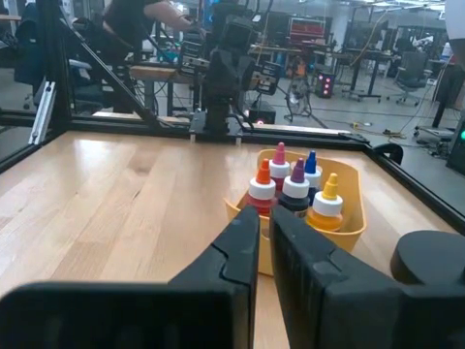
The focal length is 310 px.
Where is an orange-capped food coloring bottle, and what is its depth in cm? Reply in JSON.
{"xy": [323, 218], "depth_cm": 30.3}
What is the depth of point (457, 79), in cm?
390.2
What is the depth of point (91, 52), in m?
0.680
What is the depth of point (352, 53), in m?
4.486
